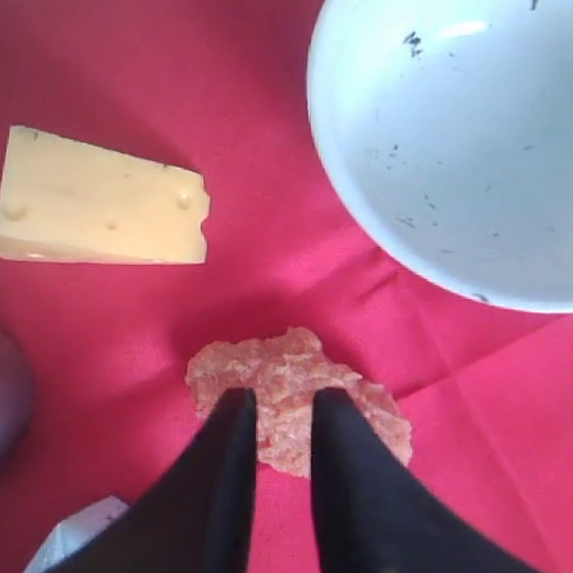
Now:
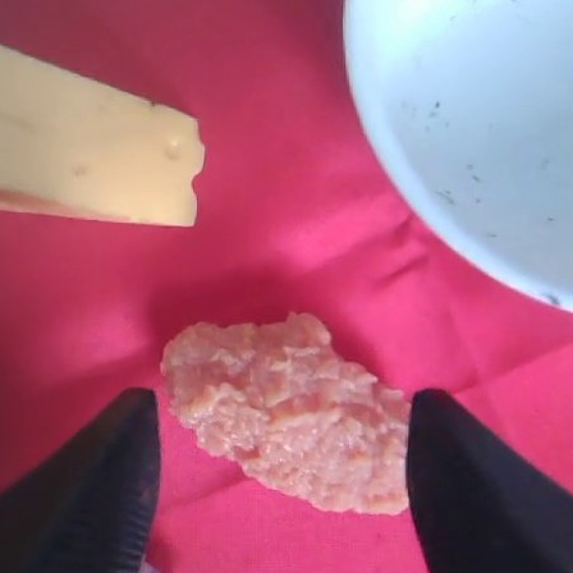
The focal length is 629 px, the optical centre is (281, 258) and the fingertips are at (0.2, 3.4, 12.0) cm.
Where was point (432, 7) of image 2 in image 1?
[385, 68]
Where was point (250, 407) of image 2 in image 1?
[259, 405]
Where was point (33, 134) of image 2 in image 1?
[75, 200]
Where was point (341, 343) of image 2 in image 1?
[331, 349]
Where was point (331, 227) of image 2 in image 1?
[317, 254]
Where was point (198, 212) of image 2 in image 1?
[208, 251]
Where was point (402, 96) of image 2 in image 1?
[365, 142]
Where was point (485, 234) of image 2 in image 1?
[439, 251]
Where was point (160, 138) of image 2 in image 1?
[173, 193]
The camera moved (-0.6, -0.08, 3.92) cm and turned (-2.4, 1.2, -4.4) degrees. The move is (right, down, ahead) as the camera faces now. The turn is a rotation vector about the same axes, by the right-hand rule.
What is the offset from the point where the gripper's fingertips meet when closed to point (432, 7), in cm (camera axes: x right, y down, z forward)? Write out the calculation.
Same point in image 1: (385, 68)
Lens distortion: small
Corrected for the turn = (385, 68) rotated by (2.4, -1.2, 4.4) degrees = (388, 48)
Shift in x = 388 - 432 = -44 px
Pixels from centre = 388 - 281 = 107 px
Depth = (focal length · move right - pixels from centre · move ahead) / shift = (629 · (-0.6) - 107 · 3.92) / (-44) = (-377.4 - 419.44) / (-44) = -796.84 / (-44) = 18.1 cm
Right of the camera = (x - centre x) · depth / focal length = (432 - 281) · 18.1 / 629 = 4.3 cm
Down from the camera = (y - centre y) · depth / focal length = (7 - 258) · 18.1 / 629 = -7.2 cm
Offset = (right, down, depth) - fingertips = (4.3, -7.2, 18.1) - (0.2, 3.4, 12.0) = (4.1, -10.6, 6.1) cm
Between the fingers? no
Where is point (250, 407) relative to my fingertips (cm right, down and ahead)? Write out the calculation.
Same point in image 1: (259, 405)
Lens distortion: small
Corrected for the turn = (259, 405) rotated by (2.4, -1.2, 4.4) degrees = (236, 375)
Shift in y = 375 - 407 = -32 px
Pixels from centre = 375 - 258 = 117 px
Depth = (focal length · move down - pixels from centre · move ahead) / shift = (629 · (-0.08) - 117 · 3.92) / (-32) = (-50.32 - 458.64) / (-32) = -508.96 / (-32) = 15.9 cm
Right of the camera = (x - centre x) · depth / focal length = (250 - 281) · 15.9 / 629 = -0.8 cm
Down from the camera = (y - centre y) · depth / focal length = (407 - 258) · 15.9 / 629 = 3.8 cm
Offset = (right, down, depth) - fingertips = (-0.8, 3.8, 15.9) - (0.2, 3.4, 12.0) = (-1.0, 0.4, 3.9) cm
Between the fingers? no
